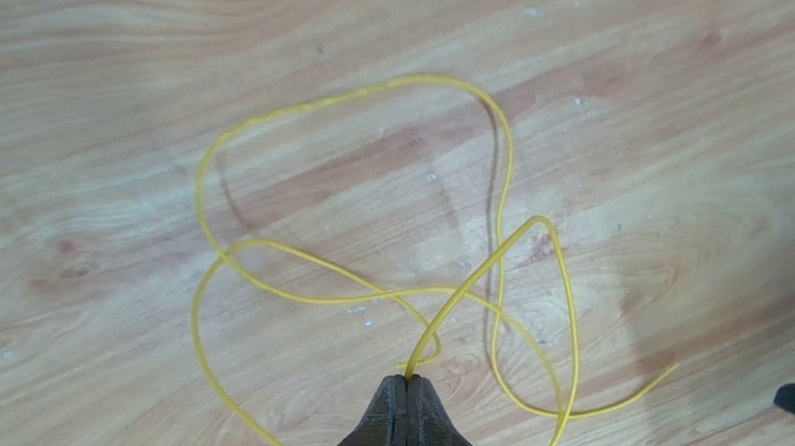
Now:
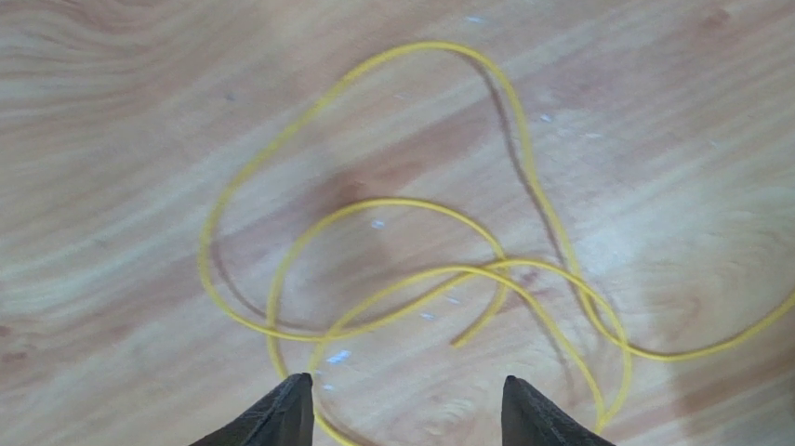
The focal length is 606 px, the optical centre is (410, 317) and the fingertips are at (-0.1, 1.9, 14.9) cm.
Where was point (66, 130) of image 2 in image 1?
[165, 60]
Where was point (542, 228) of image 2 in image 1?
[564, 194]
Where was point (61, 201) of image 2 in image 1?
[150, 125]
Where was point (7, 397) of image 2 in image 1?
[59, 313]
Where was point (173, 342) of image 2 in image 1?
[233, 271]
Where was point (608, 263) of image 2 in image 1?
[612, 230]
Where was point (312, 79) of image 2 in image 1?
[394, 43]
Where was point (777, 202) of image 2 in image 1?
[744, 191]
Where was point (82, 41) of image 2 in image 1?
out of view
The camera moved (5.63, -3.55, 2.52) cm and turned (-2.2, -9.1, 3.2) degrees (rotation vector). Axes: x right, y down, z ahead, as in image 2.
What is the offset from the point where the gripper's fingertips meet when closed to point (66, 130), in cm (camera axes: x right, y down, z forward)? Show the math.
Match in image 1: (165, 60)
Lens distortion: small
Corrected for the turn = (165, 60) rotated by (2.2, 9.1, -3.2) degrees = (254, 57)
Parallax in x = 254 - 66 = 188 px
Pixels from centre = 254 - 410 = -156 px
Depth = (focal length × move right - pixels from centre × move ahead) / parallax = (606 × 5.63 - (-156) × 2.52) / 188 = (3411.78 - (-393.12)) / 188 = 3804.9 / 188 = 20.2 cm
Right of the camera = (x - centre x) × depth / focal length = (66 - 410) × 20.2 / 606 = -11.5 cm
Down from the camera = (y - centre y) × depth / focal length = (130 - 317) × 20.2 / 606 = -6.2 cm
Offset = (right, down, depth) - fingertips = (-11.5, -6.2, 20.2) - (-0.1, 1.9, 14.9) = (-11.4, -8.1, 5.3) cm
Between the fingers? no
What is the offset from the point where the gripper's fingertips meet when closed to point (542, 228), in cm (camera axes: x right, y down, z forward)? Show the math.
Match in image 1: (564, 194)
Lens distortion: small
Corrected for the turn = (564, 194) rotated by (2.2, 9.1, -3.2) degrees = (665, 150)
Parallax in x = 665 - 542 = 123 px
Pixels from centre = 665 - 410 = 255 px
Depth = (focal length × move right - pixels from centre × move ahead) / parallax = (606 × 5.63 - 255 × 2.52) / 123 = (3411.78 - 642.6) / 123 = 2769.18 / 123 = 22.5 cm
Right of the camera = (x - centre x) × depth / focal length = (542 - 410) × 22.5 / 606 = 4.9 cm
Down from the camera = (y - centre y) × depth / focal length = (228 - 317) × 22.5 / 606 = -3.3 cm
Offset = (right, down, depth) - fingertips = (4.9, -3.3, 22.5) - (-0.1, 1.9, 14.9) = (5.0, -5.2, 7.6) cm
Between the fingers? no
